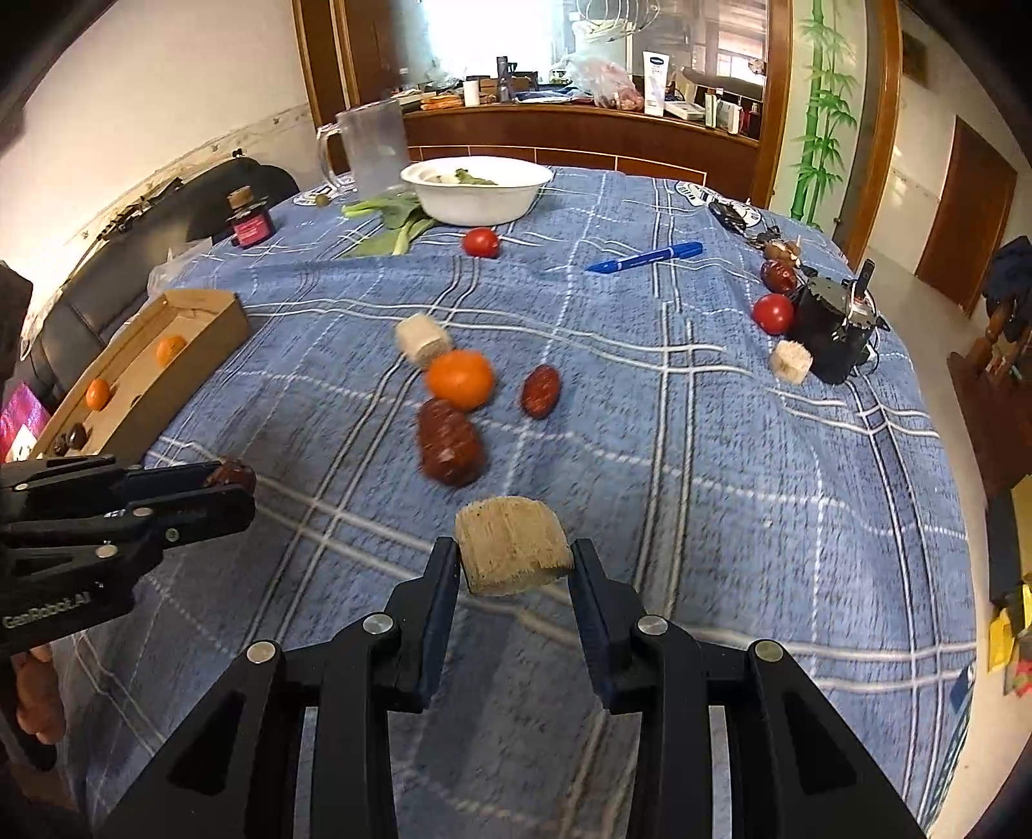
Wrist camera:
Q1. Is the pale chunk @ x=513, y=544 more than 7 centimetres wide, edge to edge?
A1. nope

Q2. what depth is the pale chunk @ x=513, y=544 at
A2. 10.2 centimetres

